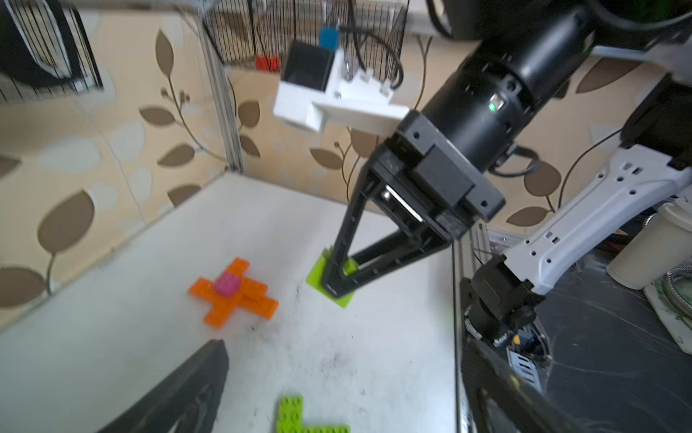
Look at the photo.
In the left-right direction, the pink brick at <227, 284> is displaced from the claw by 209 millimeters to the left.
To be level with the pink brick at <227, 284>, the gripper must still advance 271 millimeters.
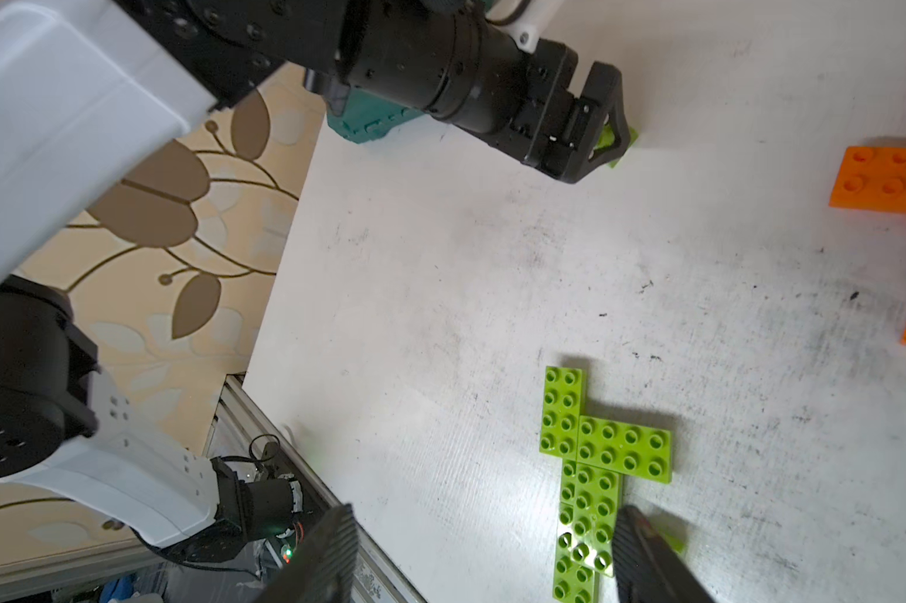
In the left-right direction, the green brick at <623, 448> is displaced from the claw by 95 millimeters to the right.
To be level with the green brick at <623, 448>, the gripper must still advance 141 millimeters.
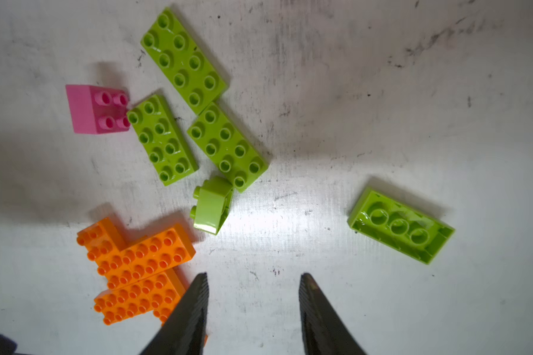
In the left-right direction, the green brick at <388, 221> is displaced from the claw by 103 millimeters to the right.
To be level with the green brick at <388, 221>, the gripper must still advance 61 millimeters.
